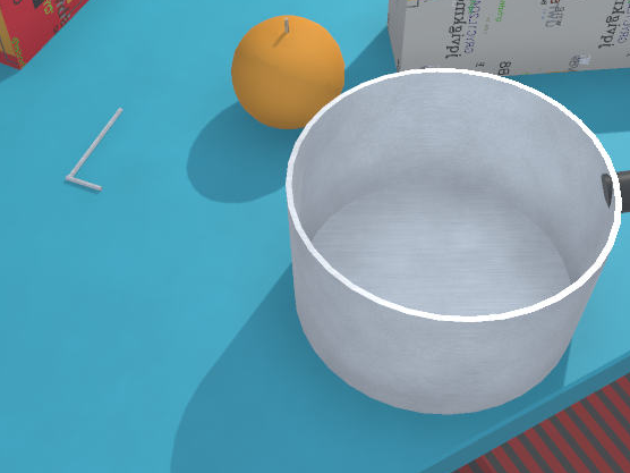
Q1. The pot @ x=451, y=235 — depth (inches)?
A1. Approximately 23.1 inches

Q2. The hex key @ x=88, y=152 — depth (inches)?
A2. Approximately 24.8 inches

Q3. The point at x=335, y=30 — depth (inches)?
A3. Approximately 27.9 inches

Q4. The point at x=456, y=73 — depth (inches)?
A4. Approximately 21.3 inches

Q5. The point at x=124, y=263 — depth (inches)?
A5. Approximately 22.8 inches

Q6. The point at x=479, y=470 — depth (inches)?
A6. Approximately 51.0 inches

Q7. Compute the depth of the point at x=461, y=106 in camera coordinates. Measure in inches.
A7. Approximately 22.0 inches

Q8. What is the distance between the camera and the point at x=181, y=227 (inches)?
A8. Approximately 23.4 inches

